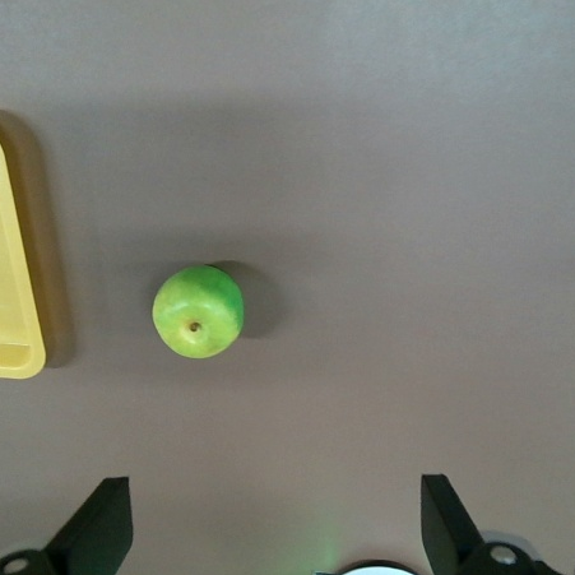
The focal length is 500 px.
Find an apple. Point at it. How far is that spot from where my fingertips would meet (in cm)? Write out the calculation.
Where the fingertips would meet: at (276, 485), depth ≈ 16.4 cm
Apple: at (198, 311), depth ≈ 42.0 cm
Ahead = object depth − fingertip depth = 42.0 − 16.4 = 25.6 cm
Right of the fingertips ≈ -8.3 cm
Down from the fingertips ≈ -5.4 cm
Total distance = √(ahead² + right² + down²) = √(25.6² + (-8.3)² + (-5.4)²) = 27.4 cm
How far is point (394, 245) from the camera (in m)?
0.452
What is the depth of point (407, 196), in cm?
43.2
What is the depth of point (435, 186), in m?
0.426
